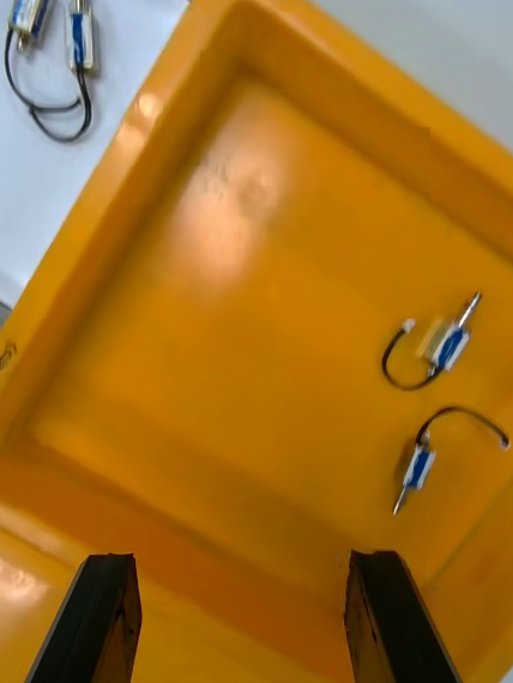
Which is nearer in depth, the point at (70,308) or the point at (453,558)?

point at (70,308)

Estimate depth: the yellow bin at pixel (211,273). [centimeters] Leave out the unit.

29.7

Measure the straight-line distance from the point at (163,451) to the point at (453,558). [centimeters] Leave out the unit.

22.0

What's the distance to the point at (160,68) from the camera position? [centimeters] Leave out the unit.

22.3

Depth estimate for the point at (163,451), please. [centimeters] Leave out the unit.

31.3

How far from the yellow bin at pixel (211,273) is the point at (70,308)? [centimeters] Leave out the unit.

8.7

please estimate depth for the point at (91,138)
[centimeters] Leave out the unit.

28.1

